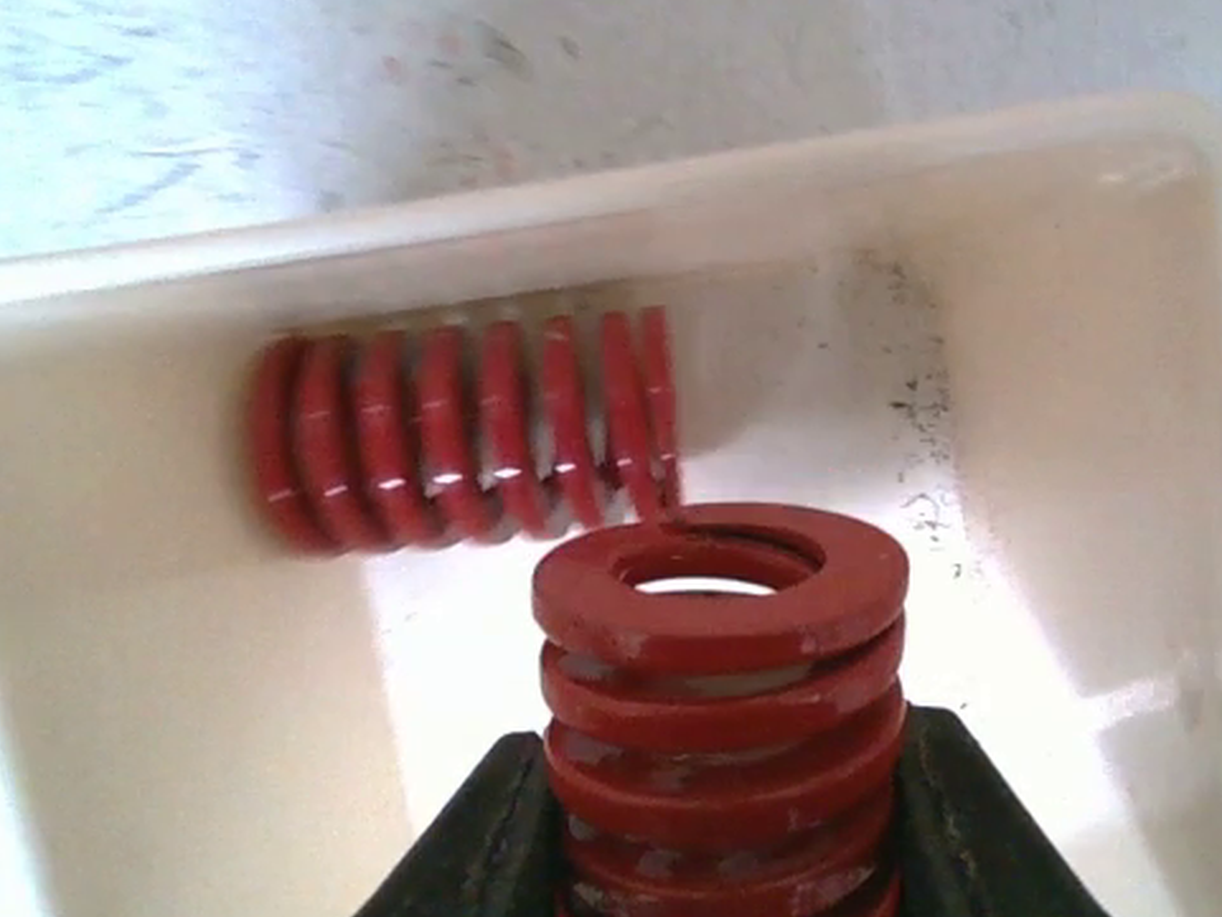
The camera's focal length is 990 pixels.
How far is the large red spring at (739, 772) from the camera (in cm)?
7.8
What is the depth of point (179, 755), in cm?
10.1
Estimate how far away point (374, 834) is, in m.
0.143
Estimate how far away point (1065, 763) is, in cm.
15.6
